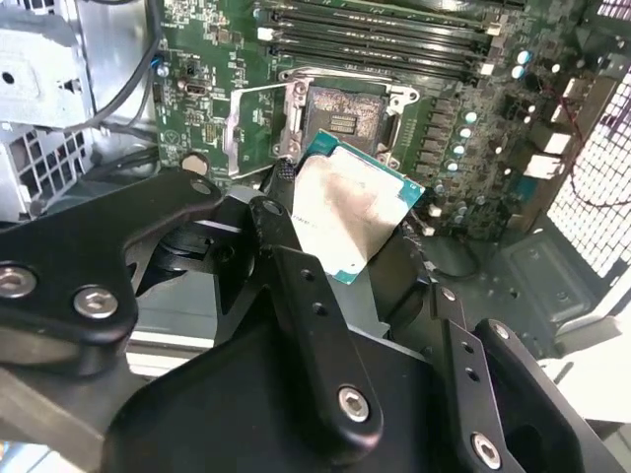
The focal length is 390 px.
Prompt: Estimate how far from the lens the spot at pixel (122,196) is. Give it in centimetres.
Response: About 8.4cm.

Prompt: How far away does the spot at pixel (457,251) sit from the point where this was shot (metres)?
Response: About 0.341m.

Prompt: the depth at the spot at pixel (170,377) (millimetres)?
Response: About 61mm.

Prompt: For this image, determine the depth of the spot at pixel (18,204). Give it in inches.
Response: About 9.9in.

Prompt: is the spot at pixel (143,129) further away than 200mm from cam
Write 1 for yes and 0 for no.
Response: 1

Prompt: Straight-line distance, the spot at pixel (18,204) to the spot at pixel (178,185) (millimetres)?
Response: About 222mm.

